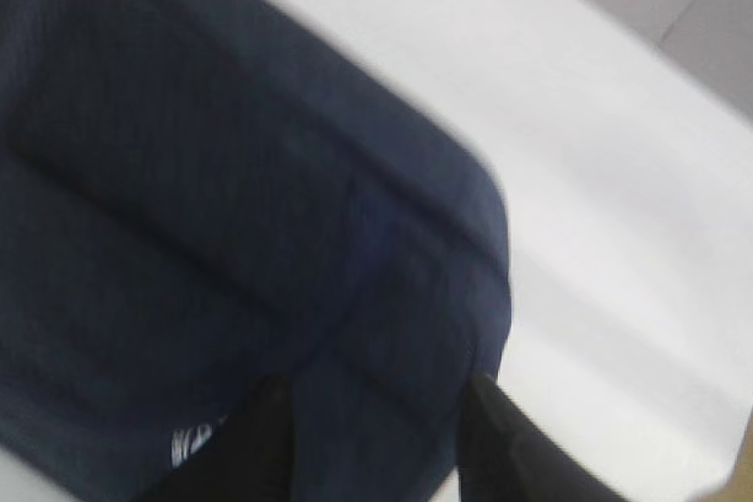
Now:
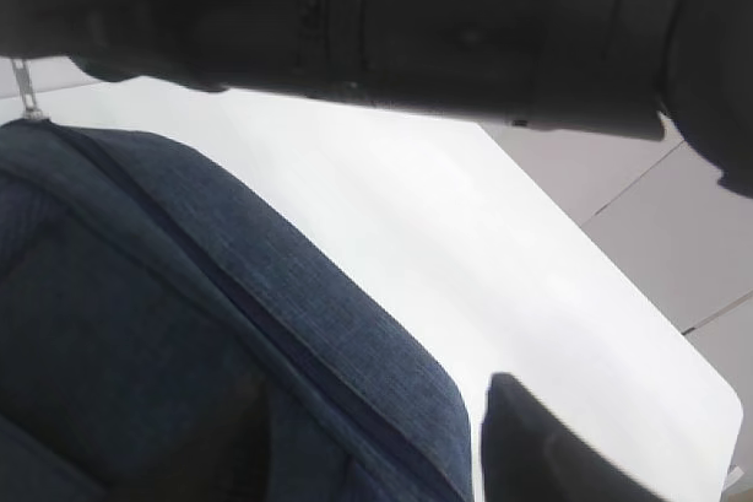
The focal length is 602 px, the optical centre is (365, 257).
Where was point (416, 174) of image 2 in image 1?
[445, 39]
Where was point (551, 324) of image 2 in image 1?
[604, 160]
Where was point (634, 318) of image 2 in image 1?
[697, 142]
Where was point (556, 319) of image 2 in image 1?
[609, 154]
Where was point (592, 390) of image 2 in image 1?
[655, 215]
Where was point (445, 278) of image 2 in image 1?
[487, 132]
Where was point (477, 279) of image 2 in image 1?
[521, 128]
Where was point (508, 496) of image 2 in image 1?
on the gripper
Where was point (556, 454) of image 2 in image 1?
on the gripper
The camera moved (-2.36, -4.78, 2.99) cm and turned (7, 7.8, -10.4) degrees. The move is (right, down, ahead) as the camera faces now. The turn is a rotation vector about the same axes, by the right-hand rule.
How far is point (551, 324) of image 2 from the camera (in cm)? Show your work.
Same point in image 1: (604, 160)
Lens distortion: small
Without the rotation = (604, 160) rotated by (-7, -7.8, 10.4) degrees = (519, 272)
Shift in y = 272 - 324 = -52 px
Pixels from centre = 272 - 257 = 15 px
Depth = (focal length · move down - pixels from centre · move ahead) / shift = (602 · (-4.78) - 15 · 2.99) / (-52) = (-2877.56 - 44.85) / (-52) = -2922.41 / (-52) = 56.2 cm
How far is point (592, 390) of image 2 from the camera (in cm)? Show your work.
Same point in image 1: (655, 215)
Lens distortion: small
Without the rotation = (655, 215) rotated by (-7, -7.8, 10.4) degrees = (557, 332)
Shift in y = 332 - 390 = -58 px
Pixels from centre = 332 - 257 = 75 px
Depth = (focal length · move down - pixels from centre · move ahead) / shift = (602 · (-4.78) - 75 · 2.99) / (-58) = (-2877.56 - 224.25) / (-58) = -3101.81 / (-58) = 53.5 cm
